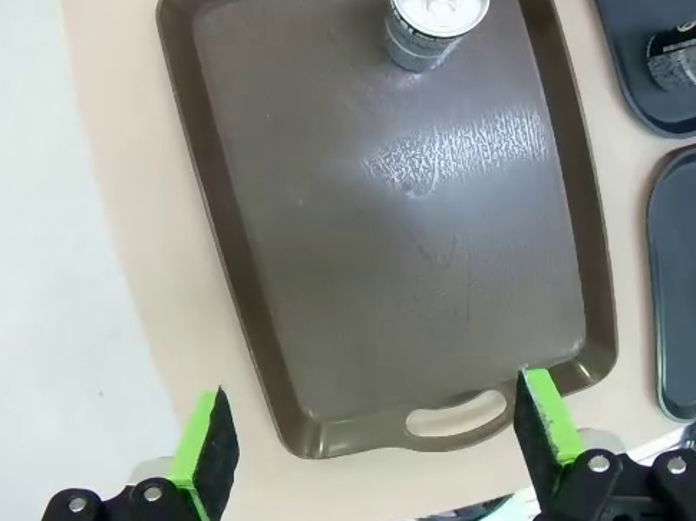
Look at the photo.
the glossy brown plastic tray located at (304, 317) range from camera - 15.9 in
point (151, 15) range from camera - 13.8 in
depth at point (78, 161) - 14.8 in
